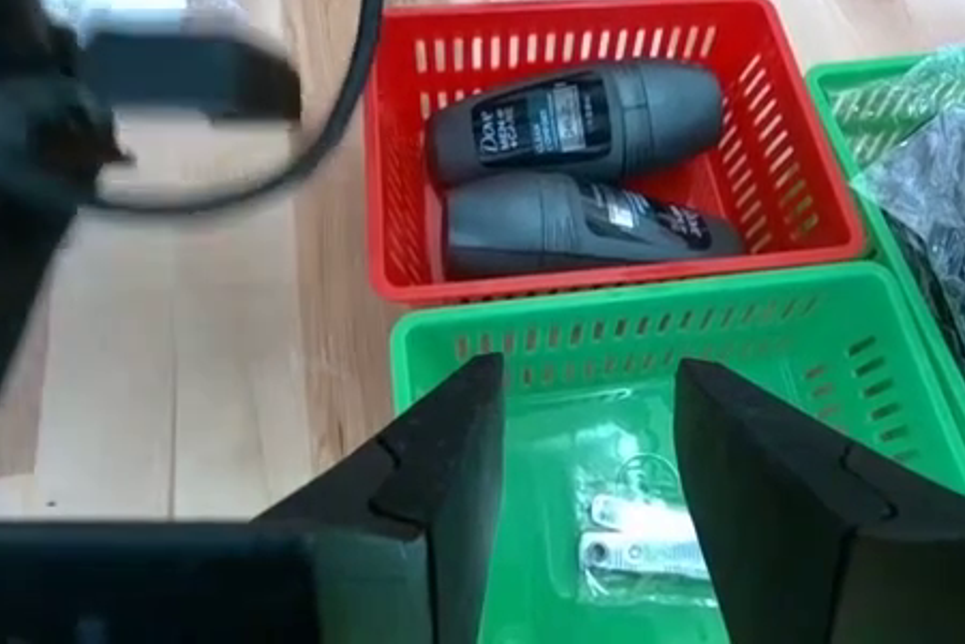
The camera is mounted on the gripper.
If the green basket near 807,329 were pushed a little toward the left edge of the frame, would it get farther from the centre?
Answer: no
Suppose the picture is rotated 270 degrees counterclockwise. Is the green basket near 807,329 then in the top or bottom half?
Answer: bottom
